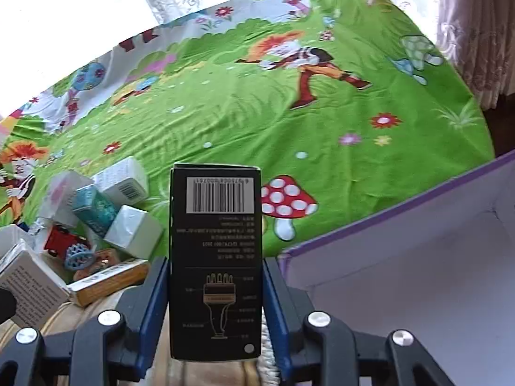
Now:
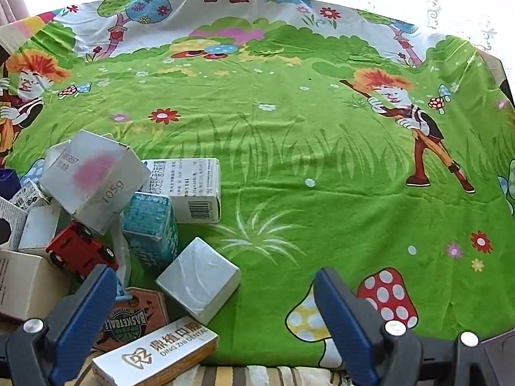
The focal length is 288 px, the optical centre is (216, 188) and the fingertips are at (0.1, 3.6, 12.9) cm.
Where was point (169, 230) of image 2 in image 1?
[99, 203]
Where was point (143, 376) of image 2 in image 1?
[88, 284]
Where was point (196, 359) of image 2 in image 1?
[133, 278]
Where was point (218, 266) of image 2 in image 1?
[135, 215]
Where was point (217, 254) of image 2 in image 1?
[134, 209]
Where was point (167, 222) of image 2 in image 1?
[94, 197]
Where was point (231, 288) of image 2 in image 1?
[151, 229]
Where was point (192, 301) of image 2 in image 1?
[123, 242]
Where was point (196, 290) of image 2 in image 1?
[125, 234]
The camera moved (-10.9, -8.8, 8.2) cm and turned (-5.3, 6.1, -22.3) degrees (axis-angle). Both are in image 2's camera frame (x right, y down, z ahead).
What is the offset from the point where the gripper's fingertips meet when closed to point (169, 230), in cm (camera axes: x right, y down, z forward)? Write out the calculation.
In image 1: (99, 203)
Lens distortion: small
With the camera's turn undone = (99, 203) rotated by (5.3, -6.1, 22.3) degrees = (70, 123)
Disparity in y = 123 - 230 = -107 px
Pixels from centre = 123 - 188 = -65 px
Depth = (focal length * move down - pixels from centre * move ahead) / disparity = (288 * (-8.8) - (-65) * 8.2) / (-107) = (-2534.4 - (-533)) / (-107) = -2001.4 / (-107) = 18.7 cm
Right of the camera = (x - centre x) * depth / focal length = (169 - 216) * 18.7 / 288 = -3.1 cm
Down from the camera = (y - centre y) * depth / focal length = (230 - 188) * 18.7 / 288 = 2.7 cm
Offset = (right, down, depth) - fingertips = (-3.1, 2.7, 18.7) - (0.1, 3.6, 12.9) = (-3.2, -0.9, 5.8) cm
Between the fingers? no
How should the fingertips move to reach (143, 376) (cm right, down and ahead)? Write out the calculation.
In image 1: (88, 284)
Lens distortion: too large to triangulate
Depth by eye ≈ 12.3 cm
Right of the camera ≈ -3.8 cm
Down from the camera ≈ 9.8 cm
Offset = (right, down, depth) - fingertips = (-3.8, 9.8, 12.3) - (0.1, 3.6, 12.9) = (-3.9, 6.2, -0.6) cm
Between the fingers? no
